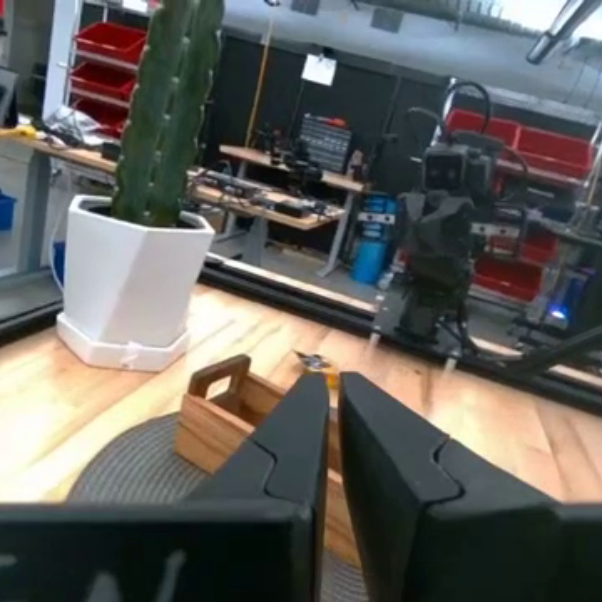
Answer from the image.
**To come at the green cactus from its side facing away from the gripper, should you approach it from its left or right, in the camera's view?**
Left

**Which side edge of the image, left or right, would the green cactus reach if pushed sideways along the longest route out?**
Right

